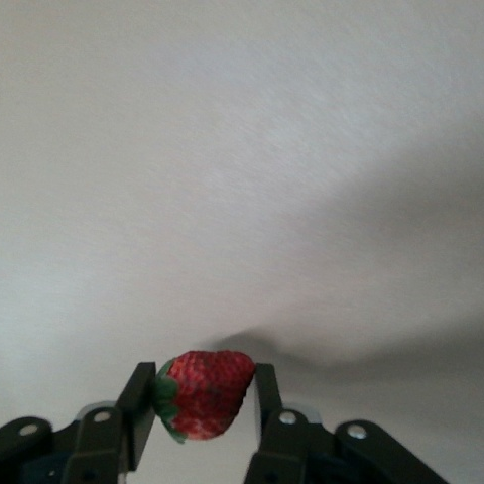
Would you mind estimating how wide the strawberry at [200, 385] is? Give it in m. Answer in JSON. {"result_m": 0.033}
